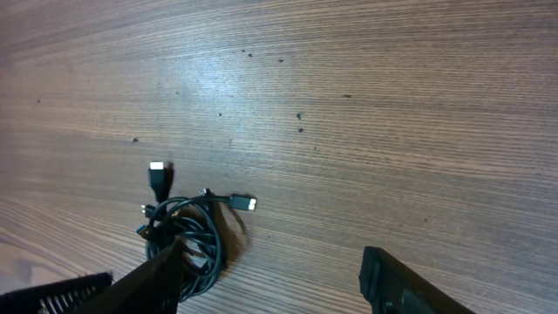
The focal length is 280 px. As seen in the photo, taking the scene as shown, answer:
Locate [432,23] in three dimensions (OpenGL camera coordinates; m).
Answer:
(0.127, 0.108, -0.227)

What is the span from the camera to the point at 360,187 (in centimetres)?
26.0

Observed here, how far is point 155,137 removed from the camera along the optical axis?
350mm

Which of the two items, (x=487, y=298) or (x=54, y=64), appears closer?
(x=487, y=298)

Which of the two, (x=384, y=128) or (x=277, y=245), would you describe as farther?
(x=277, y=245)

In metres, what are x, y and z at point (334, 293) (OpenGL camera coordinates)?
(0.058, -0.136, -0.279)

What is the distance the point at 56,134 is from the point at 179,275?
0.456 meters

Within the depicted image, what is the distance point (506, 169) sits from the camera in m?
0.217

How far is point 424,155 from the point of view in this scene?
238 mm

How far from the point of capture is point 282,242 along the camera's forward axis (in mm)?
296

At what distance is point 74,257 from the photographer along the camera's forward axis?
0.435 metres

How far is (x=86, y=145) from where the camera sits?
40.0 centimetres

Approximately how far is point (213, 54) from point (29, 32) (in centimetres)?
34.2

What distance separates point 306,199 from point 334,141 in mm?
63

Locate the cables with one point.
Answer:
[188, 231]

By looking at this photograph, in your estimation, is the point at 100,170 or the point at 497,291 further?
the point at 100,170

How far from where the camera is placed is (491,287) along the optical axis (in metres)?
0.227

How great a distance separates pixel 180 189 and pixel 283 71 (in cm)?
18.5
